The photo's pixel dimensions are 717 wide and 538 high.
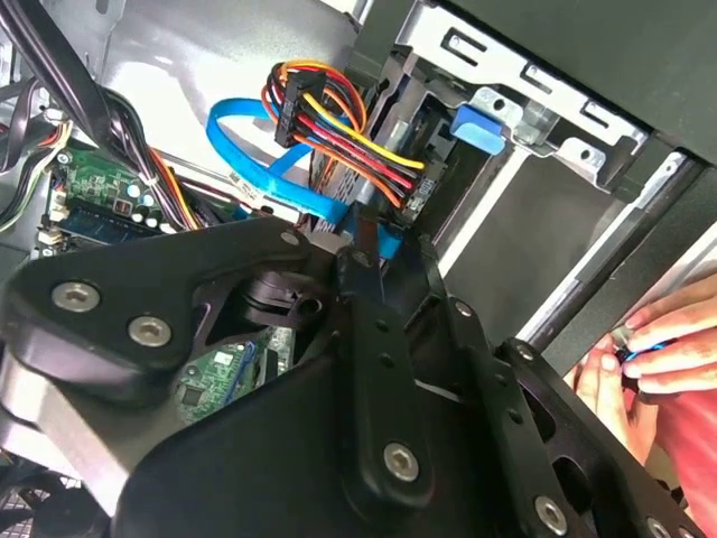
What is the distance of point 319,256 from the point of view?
119 mm

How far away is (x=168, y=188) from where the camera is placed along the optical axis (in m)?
0.227

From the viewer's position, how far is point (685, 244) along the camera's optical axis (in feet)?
0.485

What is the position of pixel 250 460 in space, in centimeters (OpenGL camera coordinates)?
(-1.5, -2.8, -6.3)

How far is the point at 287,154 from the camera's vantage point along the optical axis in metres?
0.236

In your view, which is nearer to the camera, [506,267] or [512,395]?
[512,395]

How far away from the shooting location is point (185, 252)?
0.294 feet

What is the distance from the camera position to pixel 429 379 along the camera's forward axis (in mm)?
109

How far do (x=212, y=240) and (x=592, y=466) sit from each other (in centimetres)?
9.5

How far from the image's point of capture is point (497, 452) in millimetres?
76

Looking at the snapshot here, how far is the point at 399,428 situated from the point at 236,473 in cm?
2.5

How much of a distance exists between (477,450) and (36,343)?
7.4 cm

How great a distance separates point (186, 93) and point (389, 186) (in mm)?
189

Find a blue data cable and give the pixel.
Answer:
[240, 157]

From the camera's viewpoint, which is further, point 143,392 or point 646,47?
point 646,47

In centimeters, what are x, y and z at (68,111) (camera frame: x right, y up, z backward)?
(-10.6, 5.7, -16.1)

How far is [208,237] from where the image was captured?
9.8 cm
